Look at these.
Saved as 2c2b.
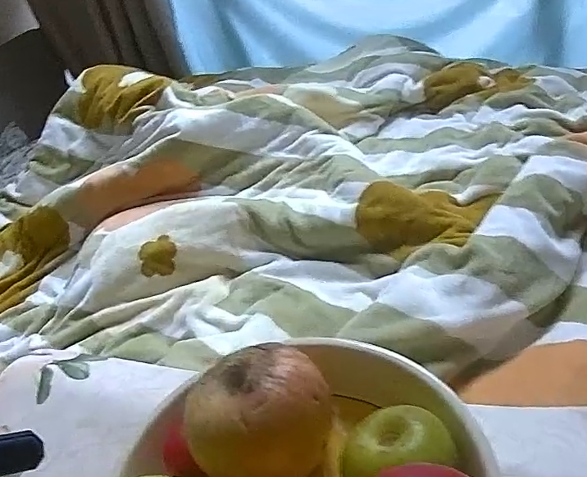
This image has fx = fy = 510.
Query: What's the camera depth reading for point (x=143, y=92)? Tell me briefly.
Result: Roughly 99.3 centimeters from the viewpoint.
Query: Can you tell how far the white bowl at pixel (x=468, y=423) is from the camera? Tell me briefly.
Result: About 19.7 centimeters.
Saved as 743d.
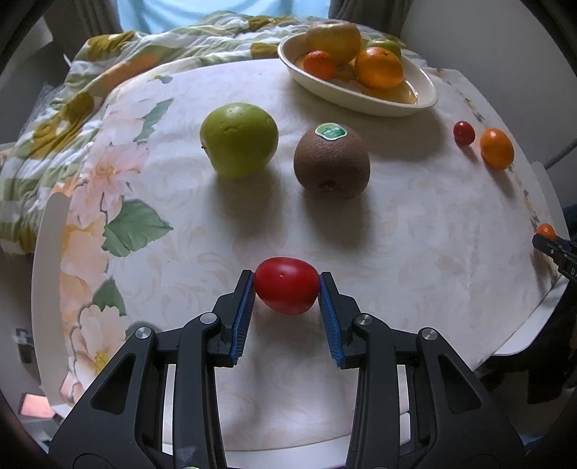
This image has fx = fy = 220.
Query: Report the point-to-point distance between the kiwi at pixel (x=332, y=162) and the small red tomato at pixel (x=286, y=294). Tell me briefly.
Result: ~7.9 centimeters
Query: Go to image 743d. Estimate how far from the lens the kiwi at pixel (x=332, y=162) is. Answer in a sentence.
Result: It's about 12.7 centimeters away.
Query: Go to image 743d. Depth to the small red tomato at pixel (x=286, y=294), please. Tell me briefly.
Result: Close to 9.8 centimeters.
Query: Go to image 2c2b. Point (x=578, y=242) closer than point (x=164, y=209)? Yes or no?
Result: Yes.
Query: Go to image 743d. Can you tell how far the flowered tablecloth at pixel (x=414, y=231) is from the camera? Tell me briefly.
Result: Looks like 15.1 centimeters.
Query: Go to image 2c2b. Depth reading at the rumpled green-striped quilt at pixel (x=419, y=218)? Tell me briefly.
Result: Looks like 60.5 centimeters.
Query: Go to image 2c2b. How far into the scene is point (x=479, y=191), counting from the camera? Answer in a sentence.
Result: That's 67.2 centimeters.
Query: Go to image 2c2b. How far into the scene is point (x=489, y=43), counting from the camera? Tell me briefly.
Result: Depth: 121.7 centimeters.
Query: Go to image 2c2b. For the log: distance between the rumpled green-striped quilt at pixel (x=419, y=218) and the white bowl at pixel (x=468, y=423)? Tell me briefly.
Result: Around 42.8 centimeters.
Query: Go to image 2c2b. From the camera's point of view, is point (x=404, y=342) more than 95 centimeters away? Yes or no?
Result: No.
